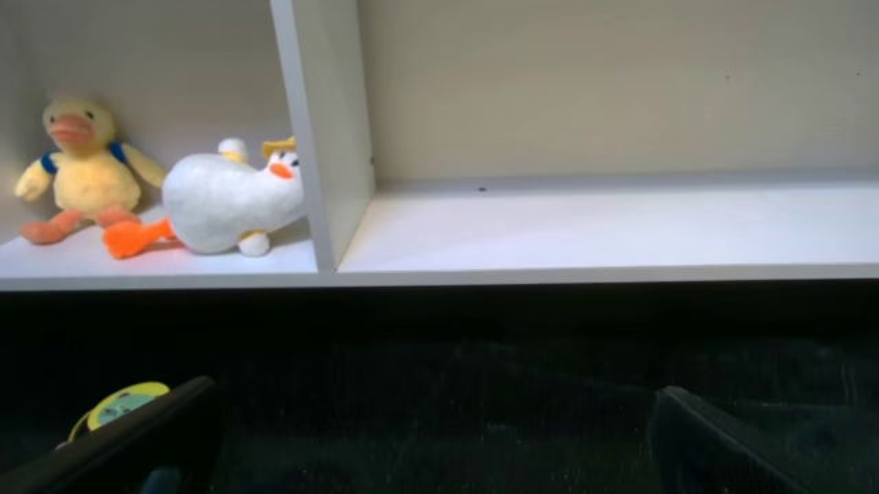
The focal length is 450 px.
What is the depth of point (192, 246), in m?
0.336
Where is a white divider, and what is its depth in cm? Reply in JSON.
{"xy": [316, 22], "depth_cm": 29.7}
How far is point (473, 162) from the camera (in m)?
0.473
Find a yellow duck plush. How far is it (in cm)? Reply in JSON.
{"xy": [96, 184], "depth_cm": 40.2}
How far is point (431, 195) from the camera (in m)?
0.443
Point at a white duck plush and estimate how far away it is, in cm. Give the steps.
Position in the image: (230, 201)
Edges: (202, 154), (204, 253)
Size in the image = √((204 − 202)² + (253 − 154)²) = 99 px
Real size ≈ 7.4 cm
Distance from the camera = focal length × real size / size in the image = 450 × 7.4 / 99 = 33.6 cm
